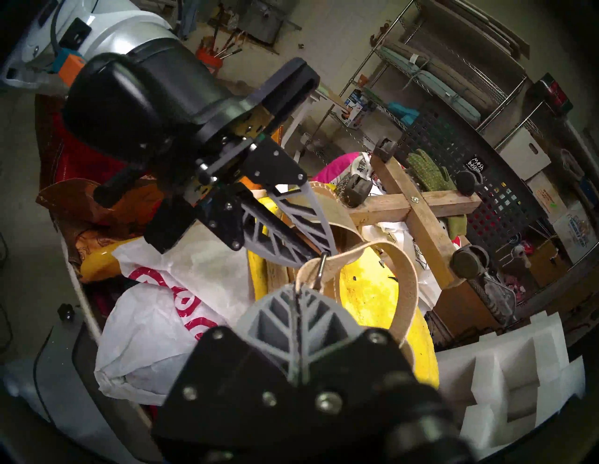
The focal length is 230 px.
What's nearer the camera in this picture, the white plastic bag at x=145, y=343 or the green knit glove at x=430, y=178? The white plastic bag
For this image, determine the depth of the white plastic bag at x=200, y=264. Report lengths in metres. 0.22 meters
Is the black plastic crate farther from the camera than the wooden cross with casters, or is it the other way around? The black plastic crate
